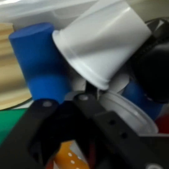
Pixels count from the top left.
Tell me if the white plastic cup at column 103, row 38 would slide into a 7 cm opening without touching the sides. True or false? True
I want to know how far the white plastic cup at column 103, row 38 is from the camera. Approximately 13.2 cm
